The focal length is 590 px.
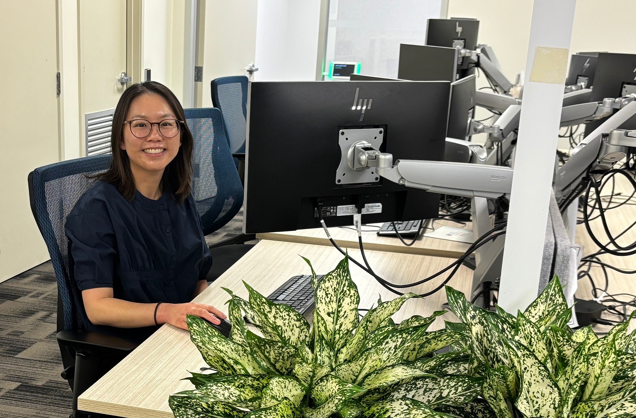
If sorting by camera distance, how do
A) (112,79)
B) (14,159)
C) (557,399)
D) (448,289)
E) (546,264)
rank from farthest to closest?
1. (112,79)
2. (14,159)
3. (546,264)
4. (448,289)
5. (557,399)

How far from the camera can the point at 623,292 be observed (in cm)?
226

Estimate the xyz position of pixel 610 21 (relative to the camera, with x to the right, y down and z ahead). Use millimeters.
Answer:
(2814, -1809, 5641)

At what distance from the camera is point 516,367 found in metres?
0.60

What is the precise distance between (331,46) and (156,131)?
5.09m

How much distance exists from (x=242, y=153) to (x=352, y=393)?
306cm

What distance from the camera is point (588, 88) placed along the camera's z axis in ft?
10.6

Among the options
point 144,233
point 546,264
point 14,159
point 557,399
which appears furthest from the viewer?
point 14,159

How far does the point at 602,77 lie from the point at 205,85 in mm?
2994

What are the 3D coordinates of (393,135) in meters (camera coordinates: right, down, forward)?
(0.18, -0.18, 1.42)

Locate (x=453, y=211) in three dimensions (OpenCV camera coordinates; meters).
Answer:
(0.58, 0.01, 2.52)

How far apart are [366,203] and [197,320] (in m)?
0.84

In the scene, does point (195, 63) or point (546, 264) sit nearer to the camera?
point (546, 264)

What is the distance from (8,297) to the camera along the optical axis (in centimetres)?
289

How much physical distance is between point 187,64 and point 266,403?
4440 mm

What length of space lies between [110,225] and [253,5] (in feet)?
14.0

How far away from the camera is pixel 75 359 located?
1.33 metres

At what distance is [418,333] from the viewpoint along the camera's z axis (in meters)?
0.67

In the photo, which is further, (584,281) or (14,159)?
(14,159)

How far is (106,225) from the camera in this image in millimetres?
1433

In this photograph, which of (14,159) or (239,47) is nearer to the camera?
(14,159)

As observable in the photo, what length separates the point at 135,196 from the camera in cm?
154

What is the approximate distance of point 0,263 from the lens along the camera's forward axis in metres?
3.00
